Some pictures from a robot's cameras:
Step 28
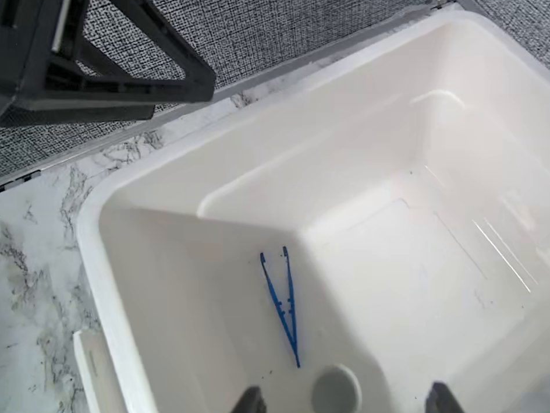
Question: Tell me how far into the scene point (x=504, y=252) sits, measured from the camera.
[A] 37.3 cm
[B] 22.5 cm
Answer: [A] 37.3 cm

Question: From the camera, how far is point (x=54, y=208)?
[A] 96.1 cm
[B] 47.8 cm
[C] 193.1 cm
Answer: [B] 47.8 cm

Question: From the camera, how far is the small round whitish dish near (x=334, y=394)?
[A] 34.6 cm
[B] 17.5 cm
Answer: [A] 34.6 cm

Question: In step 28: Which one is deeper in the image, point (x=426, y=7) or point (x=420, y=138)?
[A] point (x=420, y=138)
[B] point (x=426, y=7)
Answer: [B] point (x=426, y=7)

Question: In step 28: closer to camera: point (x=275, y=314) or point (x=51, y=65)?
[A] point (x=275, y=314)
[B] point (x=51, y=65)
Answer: [B] point (x=51, y=65)

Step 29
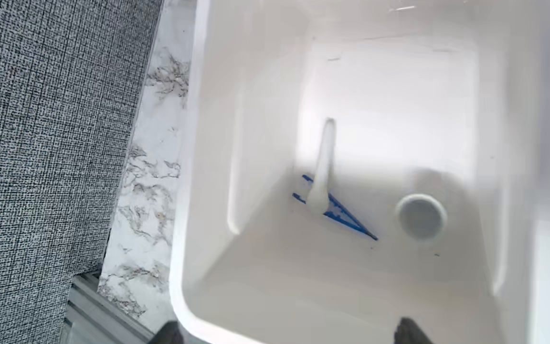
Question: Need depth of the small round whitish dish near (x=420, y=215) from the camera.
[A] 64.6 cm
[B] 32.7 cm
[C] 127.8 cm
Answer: [B] 32.7 cm

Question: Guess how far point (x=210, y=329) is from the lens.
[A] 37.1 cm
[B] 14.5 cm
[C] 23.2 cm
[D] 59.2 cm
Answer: [C] 23.2 cm

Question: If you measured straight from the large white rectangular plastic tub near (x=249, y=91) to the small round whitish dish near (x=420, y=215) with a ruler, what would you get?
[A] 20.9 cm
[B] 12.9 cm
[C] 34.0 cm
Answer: [A] 20.9 cm

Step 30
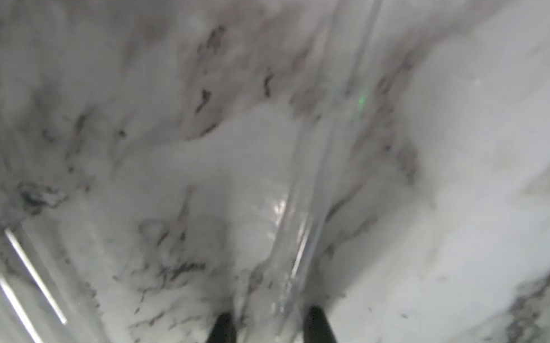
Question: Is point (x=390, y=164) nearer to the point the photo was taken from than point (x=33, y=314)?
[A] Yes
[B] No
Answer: [A] Yes

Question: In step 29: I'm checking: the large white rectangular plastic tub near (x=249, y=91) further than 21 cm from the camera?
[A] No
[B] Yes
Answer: [B] Yes

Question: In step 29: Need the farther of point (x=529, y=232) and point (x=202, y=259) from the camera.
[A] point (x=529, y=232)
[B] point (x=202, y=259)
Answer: [B] point (x=202, y=259)

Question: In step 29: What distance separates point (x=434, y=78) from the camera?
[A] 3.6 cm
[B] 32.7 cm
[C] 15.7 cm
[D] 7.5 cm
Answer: [B] 32.7 cm

